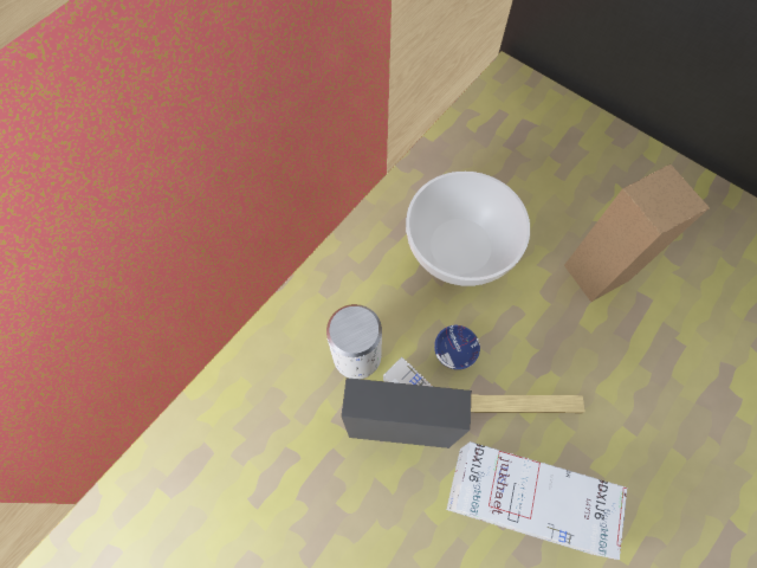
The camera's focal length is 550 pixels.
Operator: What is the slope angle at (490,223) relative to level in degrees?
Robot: 44
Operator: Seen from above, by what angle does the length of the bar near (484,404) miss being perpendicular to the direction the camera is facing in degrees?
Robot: 0
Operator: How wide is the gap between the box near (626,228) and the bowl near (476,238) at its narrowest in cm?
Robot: 6.9
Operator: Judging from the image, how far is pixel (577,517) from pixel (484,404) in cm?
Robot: 17.6
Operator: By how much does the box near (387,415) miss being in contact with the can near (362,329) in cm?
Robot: 3.7
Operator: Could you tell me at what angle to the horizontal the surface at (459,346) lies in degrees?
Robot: 0
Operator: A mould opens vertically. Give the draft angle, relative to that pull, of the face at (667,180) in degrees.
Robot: 90
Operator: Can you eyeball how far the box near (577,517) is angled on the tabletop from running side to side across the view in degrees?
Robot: 16
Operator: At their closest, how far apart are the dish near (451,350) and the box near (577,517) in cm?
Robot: 10.0
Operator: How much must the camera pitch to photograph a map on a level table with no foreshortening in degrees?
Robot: 22
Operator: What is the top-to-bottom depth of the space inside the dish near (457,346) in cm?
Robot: 1.6
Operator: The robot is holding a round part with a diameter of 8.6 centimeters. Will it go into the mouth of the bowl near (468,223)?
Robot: yes
